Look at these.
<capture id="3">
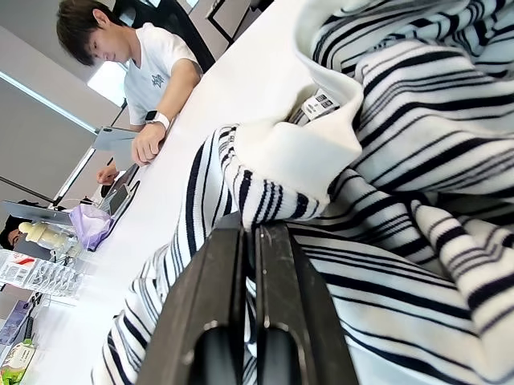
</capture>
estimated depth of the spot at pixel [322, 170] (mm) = 82
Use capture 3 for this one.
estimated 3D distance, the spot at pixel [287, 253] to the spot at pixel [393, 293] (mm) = 42
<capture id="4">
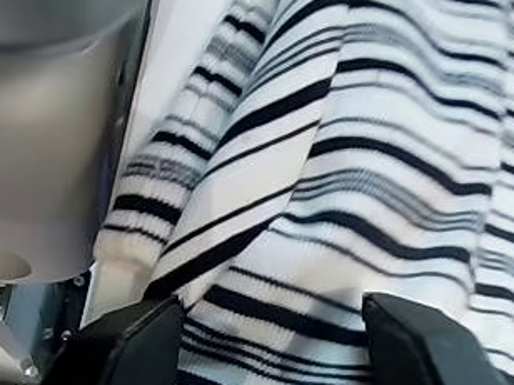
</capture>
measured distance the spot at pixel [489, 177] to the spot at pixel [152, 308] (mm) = 97
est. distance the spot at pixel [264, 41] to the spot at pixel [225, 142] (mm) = 29
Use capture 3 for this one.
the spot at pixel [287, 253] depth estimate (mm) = 66
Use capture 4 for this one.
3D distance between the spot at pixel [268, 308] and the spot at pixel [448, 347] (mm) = 40
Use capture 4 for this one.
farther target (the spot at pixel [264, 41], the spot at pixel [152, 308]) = spot at pixel [264, 41]
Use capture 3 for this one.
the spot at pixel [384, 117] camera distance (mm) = 99
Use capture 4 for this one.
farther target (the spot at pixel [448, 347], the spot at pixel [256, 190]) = spot at pixel [256, 190]
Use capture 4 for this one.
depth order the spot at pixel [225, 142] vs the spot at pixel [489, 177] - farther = spot at pixel [489, 177]
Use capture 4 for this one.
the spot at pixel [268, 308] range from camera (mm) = 98
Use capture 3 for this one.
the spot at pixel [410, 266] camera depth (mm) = 81
